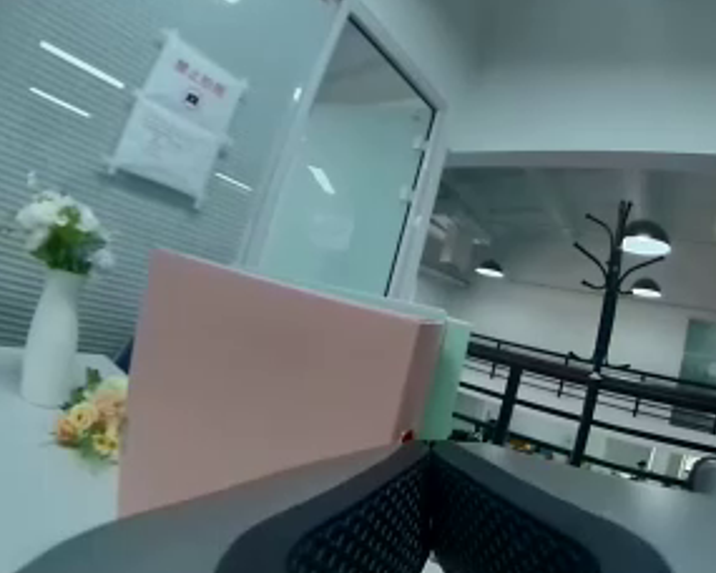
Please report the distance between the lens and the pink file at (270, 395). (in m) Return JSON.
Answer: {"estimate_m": 0.24}
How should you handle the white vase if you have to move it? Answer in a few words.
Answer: Gently, keeping it upright
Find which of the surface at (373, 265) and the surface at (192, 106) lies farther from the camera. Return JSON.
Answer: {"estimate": "surface at (373, 265)"}
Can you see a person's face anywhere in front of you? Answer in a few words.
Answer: No, no face is visible
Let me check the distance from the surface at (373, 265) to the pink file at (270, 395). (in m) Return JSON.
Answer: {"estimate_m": 1.95}
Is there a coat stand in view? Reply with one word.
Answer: Yes
